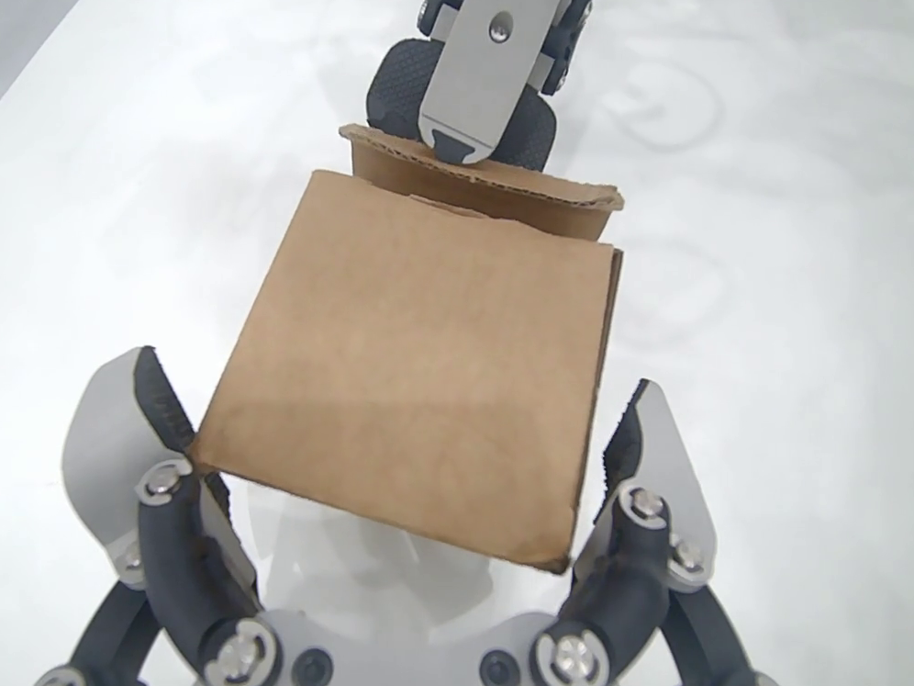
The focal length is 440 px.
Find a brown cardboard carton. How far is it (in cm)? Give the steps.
Position in the image: (438, 311)
Edge pixels: (256, 300), (598, 383)
Size in pixels = sqrt((598 - 256)^2 + (383 - 300)^2) = 352 px
True size: about 8.1 cm
Depth = focal length * true size / size in pixels = 440 * 8.1 / 352 = 10.1 cm
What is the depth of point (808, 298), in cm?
19.9
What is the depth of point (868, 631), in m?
0.151
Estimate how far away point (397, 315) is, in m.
0.102
